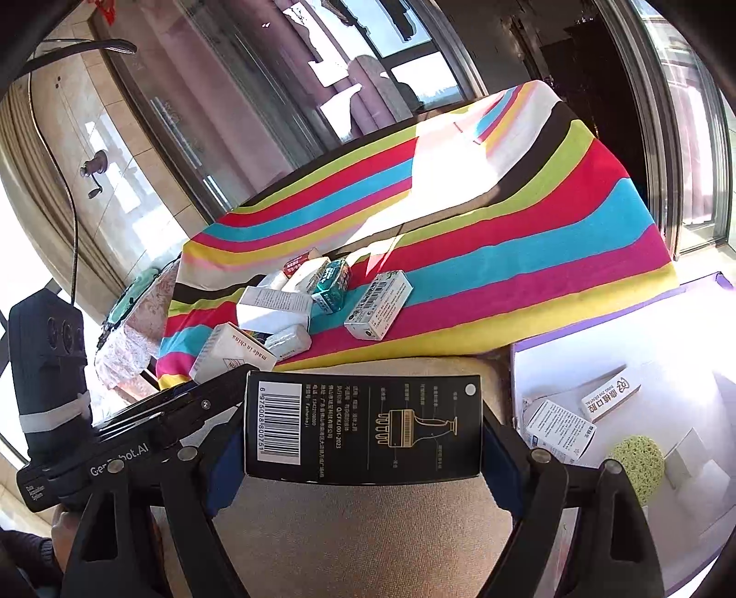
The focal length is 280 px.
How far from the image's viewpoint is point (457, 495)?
119mm

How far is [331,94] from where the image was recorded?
64.6 centimetres

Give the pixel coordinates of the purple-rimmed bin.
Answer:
(690, 331)

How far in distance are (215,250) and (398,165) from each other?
1.600 ft

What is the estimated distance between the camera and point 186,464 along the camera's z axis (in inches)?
2.42

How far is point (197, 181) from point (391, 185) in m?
0.75

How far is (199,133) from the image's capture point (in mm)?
772

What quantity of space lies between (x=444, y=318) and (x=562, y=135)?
305 mm

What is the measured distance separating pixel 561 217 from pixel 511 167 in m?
0.14

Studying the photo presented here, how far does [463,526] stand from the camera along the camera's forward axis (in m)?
0.10

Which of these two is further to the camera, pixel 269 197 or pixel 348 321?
pixel 269 197

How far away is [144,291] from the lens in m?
0.61

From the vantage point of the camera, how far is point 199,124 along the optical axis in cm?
74.4

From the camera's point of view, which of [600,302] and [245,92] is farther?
[245,92]

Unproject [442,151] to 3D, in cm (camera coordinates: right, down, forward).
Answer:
(16.5, -34.8, 50.4)

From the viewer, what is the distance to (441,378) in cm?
9.3

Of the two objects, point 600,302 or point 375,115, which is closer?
point 600,302

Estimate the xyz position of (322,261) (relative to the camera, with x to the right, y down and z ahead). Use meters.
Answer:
(-0.060, -0.083, 0.408)
